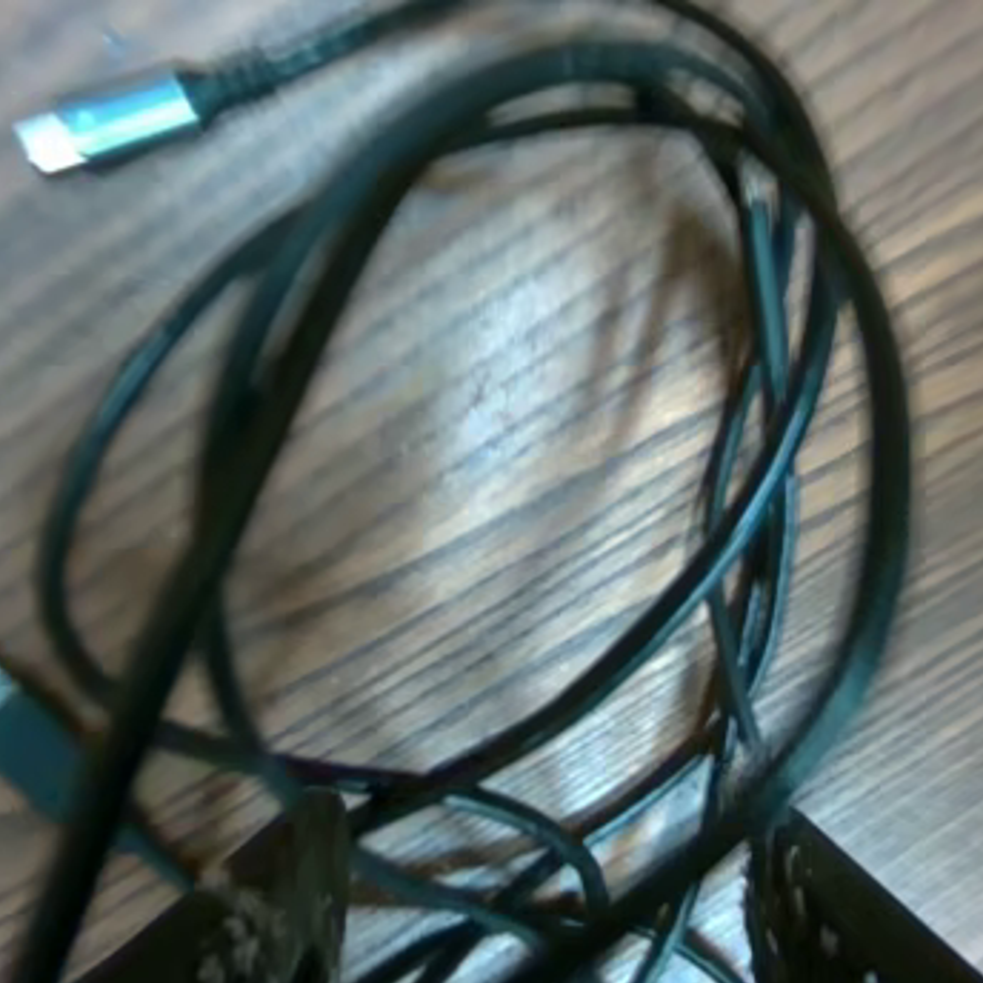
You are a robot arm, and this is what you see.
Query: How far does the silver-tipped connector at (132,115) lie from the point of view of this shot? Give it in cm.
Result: 16 cm
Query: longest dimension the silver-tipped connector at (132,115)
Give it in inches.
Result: 1 in
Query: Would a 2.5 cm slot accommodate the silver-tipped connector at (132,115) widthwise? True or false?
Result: True
